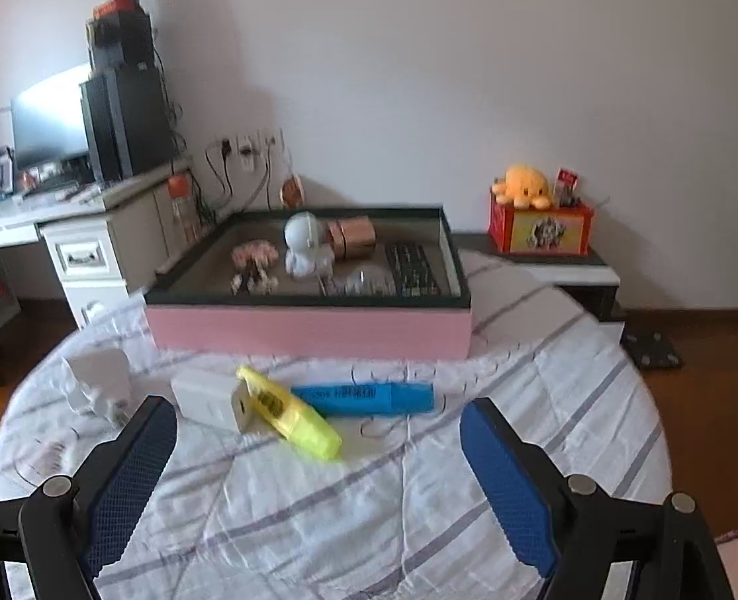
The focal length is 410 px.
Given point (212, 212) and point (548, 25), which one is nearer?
point (548, 25)

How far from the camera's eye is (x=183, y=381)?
0.815ft

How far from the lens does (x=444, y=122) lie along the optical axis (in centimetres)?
124.4

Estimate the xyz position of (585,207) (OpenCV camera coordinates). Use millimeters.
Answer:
(716, -293, 1180)

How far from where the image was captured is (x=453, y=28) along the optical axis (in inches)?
42.90

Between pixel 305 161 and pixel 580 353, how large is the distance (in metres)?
1.211

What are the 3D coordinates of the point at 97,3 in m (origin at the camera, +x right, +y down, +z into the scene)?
(-0.841, -0.978, 0.839)

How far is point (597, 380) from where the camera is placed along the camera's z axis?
0.282 m

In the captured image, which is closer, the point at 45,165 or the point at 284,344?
the point at 284,344

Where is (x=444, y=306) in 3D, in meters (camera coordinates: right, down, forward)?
(0.056, 0.005, 0.298)

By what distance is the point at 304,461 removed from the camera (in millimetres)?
235

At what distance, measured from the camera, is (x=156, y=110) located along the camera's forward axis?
1.133m

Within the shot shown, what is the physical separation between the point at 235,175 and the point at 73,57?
94.5 centimetres

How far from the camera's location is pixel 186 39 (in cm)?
112.4

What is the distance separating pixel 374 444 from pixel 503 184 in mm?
1149

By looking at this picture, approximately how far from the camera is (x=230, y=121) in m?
1.272

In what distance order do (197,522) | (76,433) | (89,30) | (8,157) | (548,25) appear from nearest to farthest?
(197,522)
(76,433)
(89,30)
(548,25)
(8,157)

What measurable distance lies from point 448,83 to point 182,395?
1.267 meters

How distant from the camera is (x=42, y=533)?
0.151ft

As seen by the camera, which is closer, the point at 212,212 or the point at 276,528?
the point at 276,528

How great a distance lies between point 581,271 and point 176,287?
114.0 cm

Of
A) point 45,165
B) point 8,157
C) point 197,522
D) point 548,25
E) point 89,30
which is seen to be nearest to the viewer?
point 197,522

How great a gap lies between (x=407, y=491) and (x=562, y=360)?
6.86 inches
